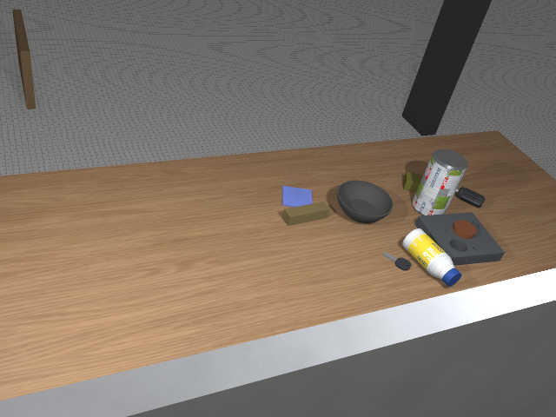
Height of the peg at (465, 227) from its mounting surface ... 1.0cm
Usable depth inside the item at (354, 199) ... 3.0cm
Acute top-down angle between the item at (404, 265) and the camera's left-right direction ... 34 deg
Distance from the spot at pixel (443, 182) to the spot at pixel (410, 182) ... 10.8cm
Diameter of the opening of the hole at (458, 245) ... 3.2cm
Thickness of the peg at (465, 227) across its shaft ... 4.2cm
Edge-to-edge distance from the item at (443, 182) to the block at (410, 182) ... 1.2cm
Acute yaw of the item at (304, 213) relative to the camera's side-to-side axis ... 27 deg
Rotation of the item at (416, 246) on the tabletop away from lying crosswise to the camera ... 59 deg
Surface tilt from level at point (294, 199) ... 0 deg
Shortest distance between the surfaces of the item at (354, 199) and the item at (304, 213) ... 2.0cm
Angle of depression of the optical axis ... 39 deg
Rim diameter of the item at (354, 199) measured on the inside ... 10.0cm
